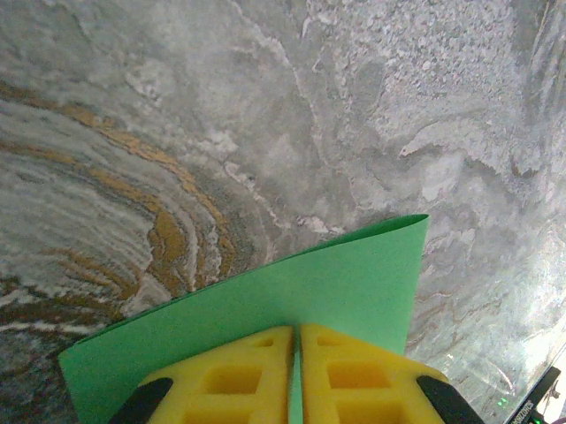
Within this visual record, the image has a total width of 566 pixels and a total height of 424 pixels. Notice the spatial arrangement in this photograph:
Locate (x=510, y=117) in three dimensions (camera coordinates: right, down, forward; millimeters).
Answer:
(88, -38, 135)

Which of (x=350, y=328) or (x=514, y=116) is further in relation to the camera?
(x=514, y=116)

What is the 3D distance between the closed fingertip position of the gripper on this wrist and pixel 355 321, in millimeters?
24

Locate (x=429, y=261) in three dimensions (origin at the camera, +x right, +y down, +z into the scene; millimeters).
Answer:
(53, 19, 130)

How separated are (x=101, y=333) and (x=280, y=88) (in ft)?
0.183

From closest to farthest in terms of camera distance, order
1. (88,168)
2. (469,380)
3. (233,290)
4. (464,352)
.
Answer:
(88,168) → (233,290) → (464,352) → (469,380)

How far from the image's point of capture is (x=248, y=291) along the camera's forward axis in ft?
0.254

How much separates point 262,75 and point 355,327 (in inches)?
3.11

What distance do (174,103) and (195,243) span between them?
0.026 meters

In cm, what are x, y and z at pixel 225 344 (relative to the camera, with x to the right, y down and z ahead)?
(-1.4, 2.9, 7.7)

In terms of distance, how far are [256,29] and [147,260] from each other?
0.045 metres

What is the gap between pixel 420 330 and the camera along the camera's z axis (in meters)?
0.144

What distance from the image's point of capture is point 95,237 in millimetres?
55

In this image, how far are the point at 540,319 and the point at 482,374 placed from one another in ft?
0.344

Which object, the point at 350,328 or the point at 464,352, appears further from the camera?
the point at 464,352

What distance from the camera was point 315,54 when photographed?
2.78 inches

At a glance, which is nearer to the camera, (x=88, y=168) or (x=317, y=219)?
(x=88, y=168)

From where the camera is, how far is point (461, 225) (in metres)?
0.137

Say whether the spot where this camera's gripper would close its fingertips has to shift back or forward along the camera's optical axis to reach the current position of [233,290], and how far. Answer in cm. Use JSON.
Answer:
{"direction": "back", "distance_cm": 1.8}

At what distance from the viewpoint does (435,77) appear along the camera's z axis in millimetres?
98

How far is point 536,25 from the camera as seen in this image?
0.125 metres

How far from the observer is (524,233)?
0.191 meters

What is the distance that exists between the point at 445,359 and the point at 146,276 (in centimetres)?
16.5

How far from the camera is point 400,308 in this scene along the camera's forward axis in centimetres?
12.2

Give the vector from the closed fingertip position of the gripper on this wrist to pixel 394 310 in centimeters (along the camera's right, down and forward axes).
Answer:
(3.6, -0.1, 2.7)

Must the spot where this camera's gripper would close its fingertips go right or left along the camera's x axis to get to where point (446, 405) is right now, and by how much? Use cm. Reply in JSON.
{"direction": "right", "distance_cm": 2.4}

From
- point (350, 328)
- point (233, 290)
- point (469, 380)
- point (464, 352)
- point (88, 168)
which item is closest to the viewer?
point (88, 168)
